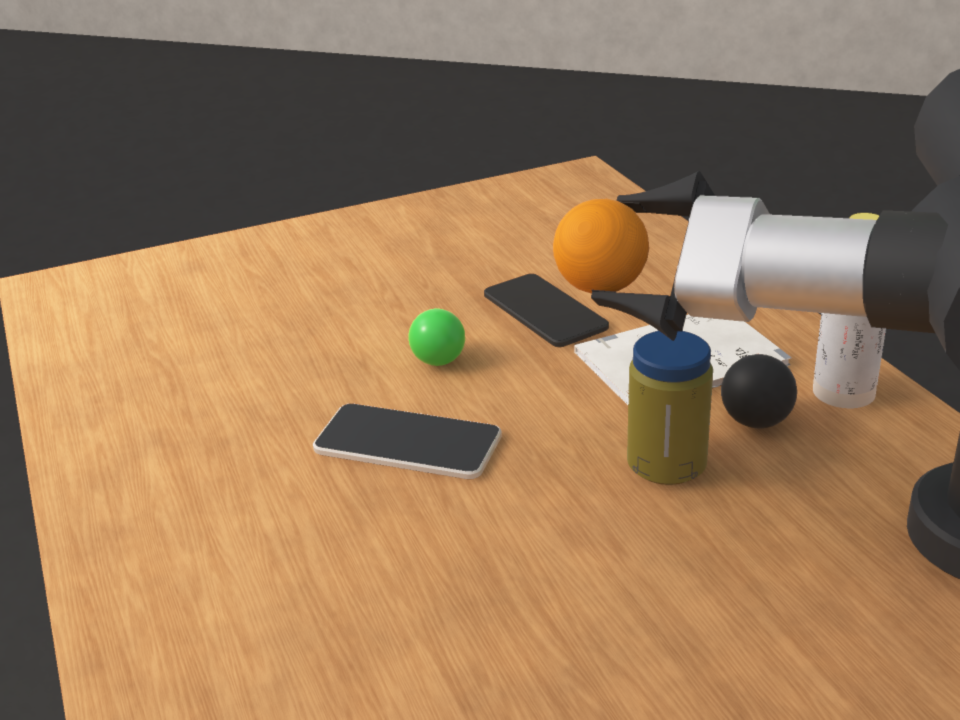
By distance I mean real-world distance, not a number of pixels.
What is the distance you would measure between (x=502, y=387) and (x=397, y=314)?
7.47 inches

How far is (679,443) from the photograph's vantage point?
0.980 m

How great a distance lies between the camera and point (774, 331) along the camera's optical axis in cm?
122.0

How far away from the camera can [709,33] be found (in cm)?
390.0

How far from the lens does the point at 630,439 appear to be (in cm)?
100.9

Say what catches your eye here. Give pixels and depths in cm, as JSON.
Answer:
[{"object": "ball", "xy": [436, 337], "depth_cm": 115.6}]

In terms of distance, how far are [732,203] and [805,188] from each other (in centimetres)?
255.1

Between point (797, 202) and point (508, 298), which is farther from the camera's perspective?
point (797, 202)

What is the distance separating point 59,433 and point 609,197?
0.747 meters

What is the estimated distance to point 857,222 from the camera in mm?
721

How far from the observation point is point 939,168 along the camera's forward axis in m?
0.762

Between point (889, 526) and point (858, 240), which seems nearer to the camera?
point (858, 240)

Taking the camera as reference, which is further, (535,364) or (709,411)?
(535,364)

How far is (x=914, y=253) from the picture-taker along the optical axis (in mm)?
684

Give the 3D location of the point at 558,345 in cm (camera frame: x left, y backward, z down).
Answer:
(-8.0, -120.9, -1.5)

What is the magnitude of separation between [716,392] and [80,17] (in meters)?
4.301

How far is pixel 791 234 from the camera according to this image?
28.76 inches

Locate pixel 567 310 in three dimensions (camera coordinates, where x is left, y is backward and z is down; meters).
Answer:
(-0.093, -1.260, -0.052)
